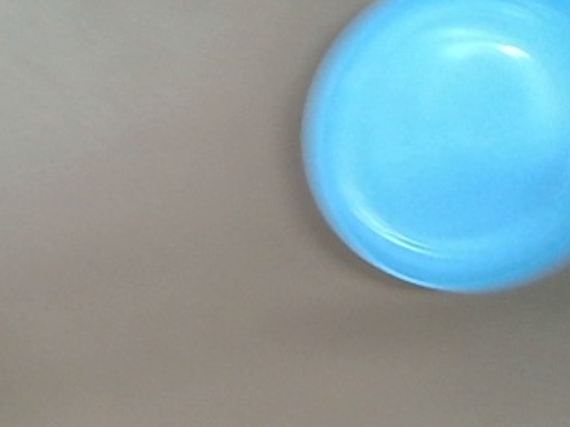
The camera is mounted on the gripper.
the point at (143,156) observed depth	498 millimeters
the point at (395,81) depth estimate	479 millimeters
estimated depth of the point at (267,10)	479 millimeters
